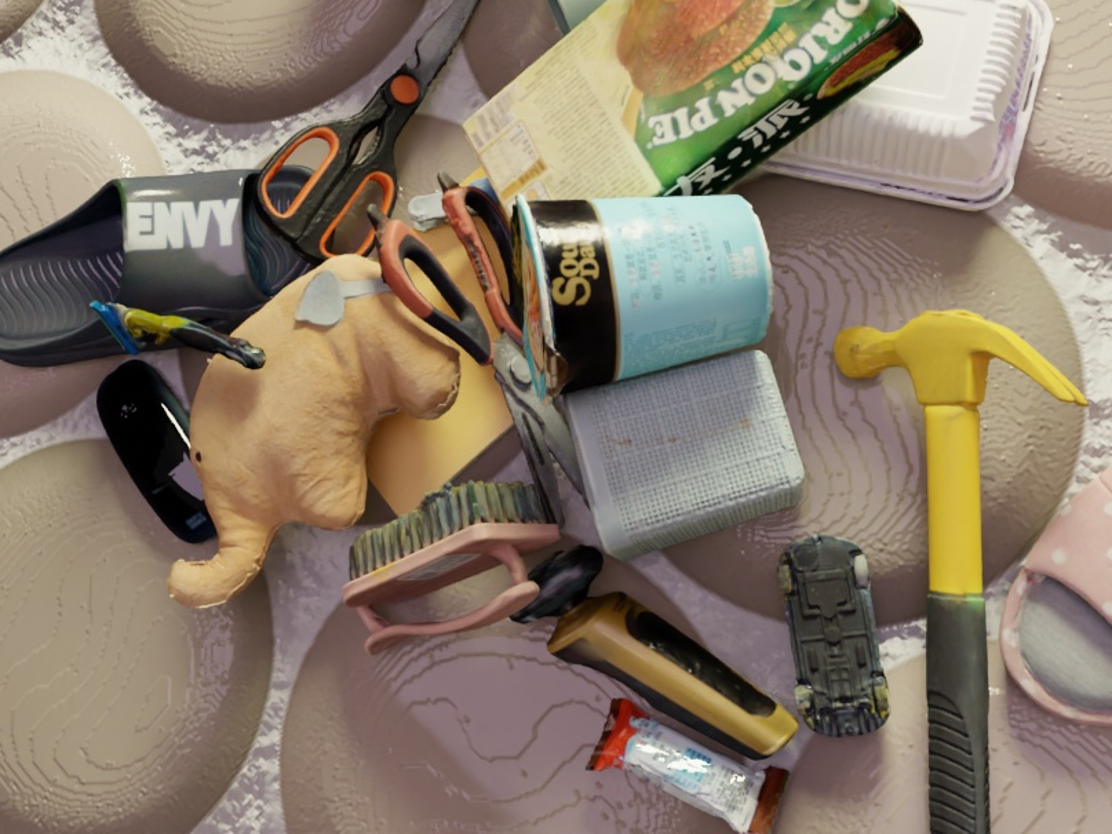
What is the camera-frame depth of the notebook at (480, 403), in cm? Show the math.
Edges: (458, 182), (400, 514)
True span across the view ≈ 20.9 cm
Span in the image = √((458 - 400)² + (514 - 182)²) = 337 px
Focal length ≈ 1260 px
Distance from the camera = focal length × true span / span in the image = 1260 × 20.9 / 337 = 78.1 cm
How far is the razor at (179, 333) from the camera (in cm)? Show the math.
Edges: (100, 320), (265, 353)
True span across the view ≈ 10.0 cm
Span in the image = √((265 - 100)² + (353 - 320)²) = 168 px
Distance from the camera = focal length × true span / span in the image = 1260 × 10.0 / 168 = 75.0 cm
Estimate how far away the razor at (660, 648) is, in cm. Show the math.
Edges: (540, 562), (770, 757)
True span across the view ≈ 16.4 cm
Span in the image = √((770 - 540)² + (757 - 562)²) = 302 px
Distance from the camera = focal length × true span / span in the image = 1260 × 16.4 / 302 = 68.4 cm
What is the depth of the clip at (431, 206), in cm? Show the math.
Edges: (408, 217), (494, 190)
True span across the view ≈ 5.6 cm
Span in the image = √((494 - 408)² + (217 - 190)²) = 90 px
Distance from the camera = focal length × true span / span in the image = 1260 × 5.6 / 90 = 78.4 cm
